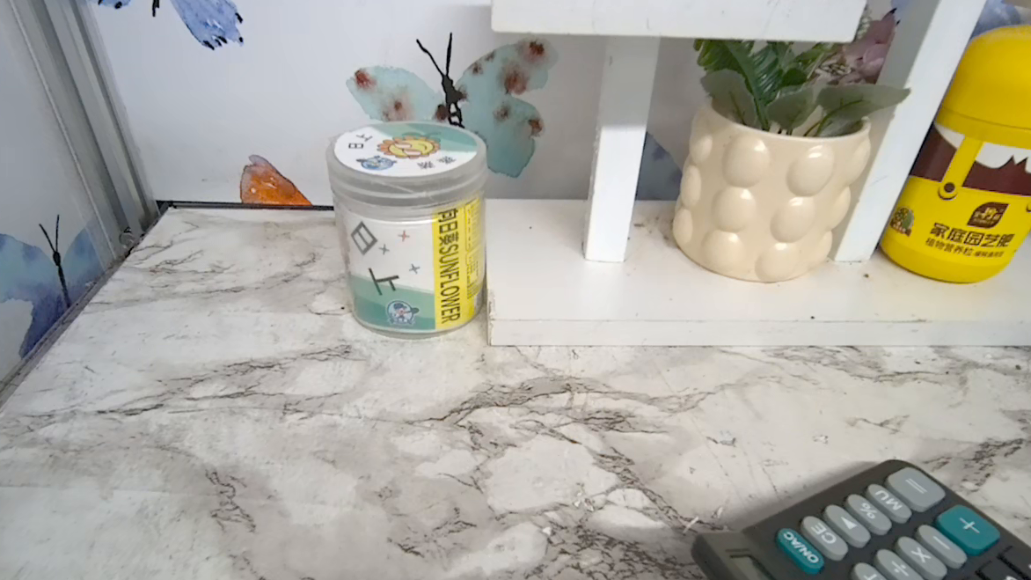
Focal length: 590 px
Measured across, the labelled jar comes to 7.5 centimeters.
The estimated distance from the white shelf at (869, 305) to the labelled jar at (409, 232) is 26.4 centimeters.
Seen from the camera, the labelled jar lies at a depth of 29.5 centimeters.
